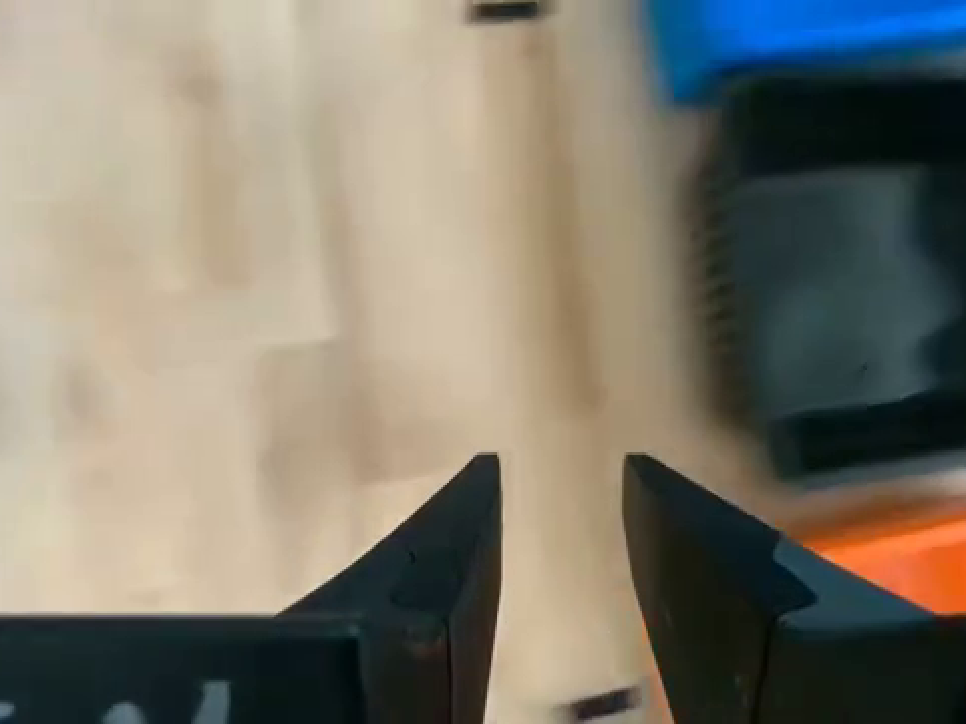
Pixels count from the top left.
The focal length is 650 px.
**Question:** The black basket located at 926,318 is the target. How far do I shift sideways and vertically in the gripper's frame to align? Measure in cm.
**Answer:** Right: 23.7 centimetres, then down: 5.2 centimetres.

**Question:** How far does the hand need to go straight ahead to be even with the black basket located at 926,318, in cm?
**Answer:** 27.4 centimetres.

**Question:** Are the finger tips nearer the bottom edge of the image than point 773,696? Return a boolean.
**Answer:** False.

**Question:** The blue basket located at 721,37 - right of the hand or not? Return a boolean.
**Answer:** True

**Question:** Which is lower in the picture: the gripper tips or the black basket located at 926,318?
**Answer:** The gripper tips.

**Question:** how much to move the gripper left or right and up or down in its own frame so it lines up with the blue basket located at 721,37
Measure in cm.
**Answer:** Right: 4.6 centimetres, then up: 7.7 centimetres.

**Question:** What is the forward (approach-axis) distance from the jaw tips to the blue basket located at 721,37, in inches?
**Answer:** 3.8 inches.

